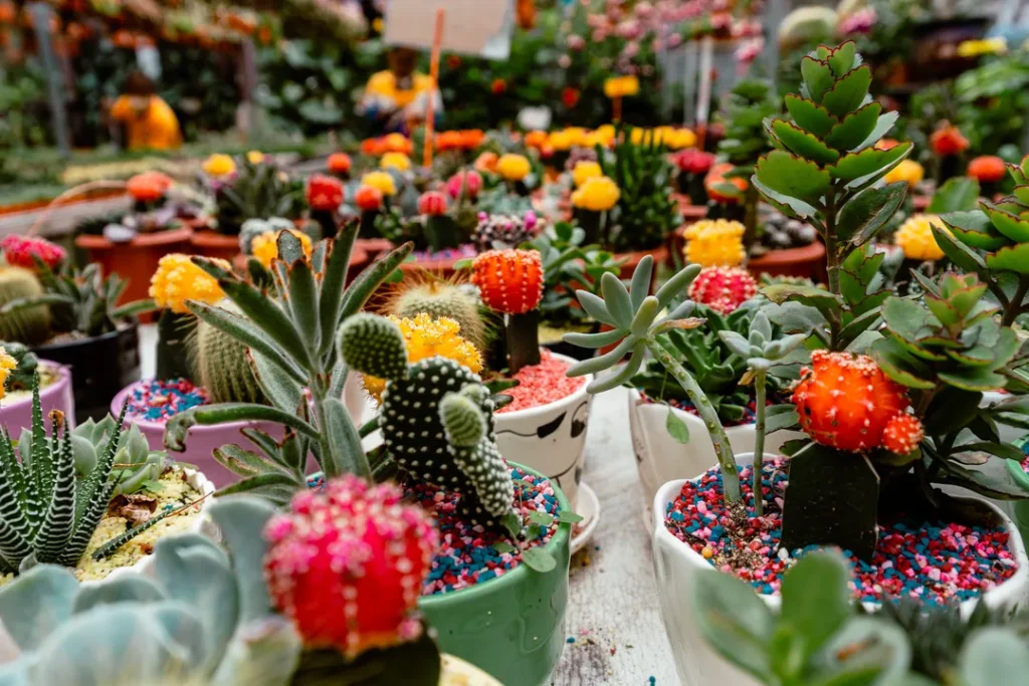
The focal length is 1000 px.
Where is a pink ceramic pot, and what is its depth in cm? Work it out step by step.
Position in the image: (202, 441)
Edge pixels: (112, 413), (315, 468)
Size in pixels = √((315 − 112)² + (468 − 413)²) = 210 px
Physical size ≈ 8.5 cm
Depth = focal length × physical size / size in pixels = 1000 × 8.5 / 210 = 40.5 cm
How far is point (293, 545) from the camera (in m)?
0.198
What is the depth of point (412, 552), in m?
0.203
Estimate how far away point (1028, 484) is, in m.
0.295
